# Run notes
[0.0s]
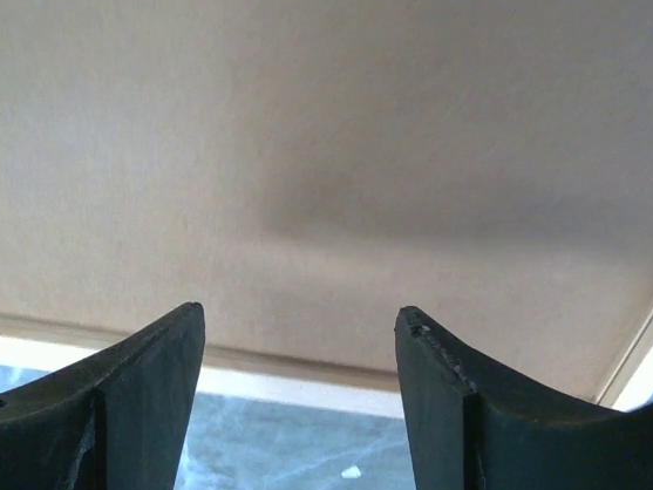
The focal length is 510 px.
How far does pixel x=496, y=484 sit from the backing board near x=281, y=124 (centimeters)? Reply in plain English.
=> The backing board near x=281, y=124 and pixel x=496, y=484 are 13.6cm apart.
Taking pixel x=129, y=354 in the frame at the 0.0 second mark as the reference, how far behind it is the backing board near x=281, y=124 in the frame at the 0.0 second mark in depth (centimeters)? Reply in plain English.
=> From the viewpoint, the backing board near x=281, y=124 in the frame at the 0.0 second mark is farther than pixel x=129, y=354 in the frame at the 0.0 second mark by approximately 7.4cm.
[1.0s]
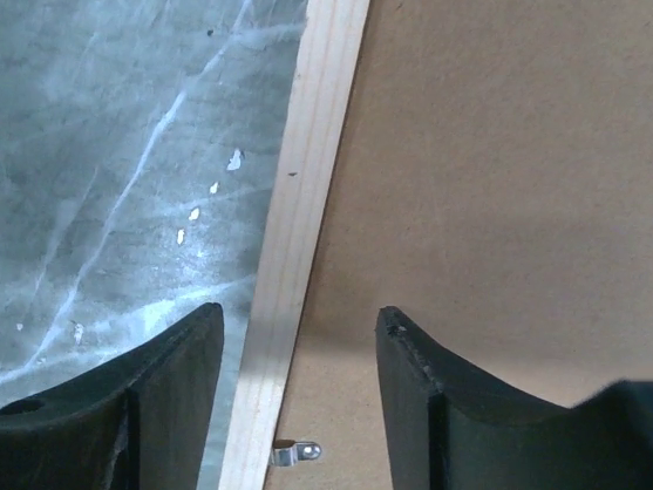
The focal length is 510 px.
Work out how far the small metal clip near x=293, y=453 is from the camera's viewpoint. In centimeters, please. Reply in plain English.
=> The distance between the lens and the small metal clip near x=293, y=453 is 18.0cm.
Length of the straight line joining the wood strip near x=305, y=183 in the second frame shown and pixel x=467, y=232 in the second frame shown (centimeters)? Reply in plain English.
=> The distance of the wood strip near x=305, y=183 in the second frame shown from pixel x=467, y=232 in the second frame shown is about 5.1cm.
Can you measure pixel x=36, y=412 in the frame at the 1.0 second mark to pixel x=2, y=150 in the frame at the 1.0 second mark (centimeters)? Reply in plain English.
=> Straight-line distance, pixel x=36, y=412 in the frame at the 1.0 second mark to pixel x=2, y=150 in the frame at the 1.0 second mark: 11.3cm.
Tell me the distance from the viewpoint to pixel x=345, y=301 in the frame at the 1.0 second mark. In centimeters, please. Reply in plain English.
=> The camera is separated from pixel x=345, y=301 in the frame at the 1.0 second mark by 16.0cm.
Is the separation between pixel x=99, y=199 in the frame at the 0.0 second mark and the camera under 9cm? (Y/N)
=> N
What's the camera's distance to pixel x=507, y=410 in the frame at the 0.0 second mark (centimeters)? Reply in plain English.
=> The distance between the lens and pixel x=507, y=410 in the frame at the 0.0 second mark is 6.9cm.
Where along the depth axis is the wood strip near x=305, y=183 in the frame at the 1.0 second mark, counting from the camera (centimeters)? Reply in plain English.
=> The picture puts the wood strip near x=305, y=183 in the frame at the 1.0 second mark at a depth of 14.9cm.
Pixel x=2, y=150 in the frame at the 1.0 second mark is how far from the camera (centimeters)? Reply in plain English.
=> From the lens, pixel x=2, y=150 in the frame at the 1.0 second mark is about 15.2cm away.
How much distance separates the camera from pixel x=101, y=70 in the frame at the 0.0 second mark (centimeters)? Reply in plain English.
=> From the lens, pixel x=101, y=70 in the frame at the 0.0 second mark is about 16.3cm away.
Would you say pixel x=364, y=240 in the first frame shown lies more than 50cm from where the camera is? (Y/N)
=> N
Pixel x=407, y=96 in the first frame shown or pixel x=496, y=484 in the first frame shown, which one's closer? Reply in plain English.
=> Of pixel x=496, y=484 in the first frame shown and pixel x=407, y=96 in the first frame shown, the camera is closer to pixel x=496, y=484 in the first frame shown.
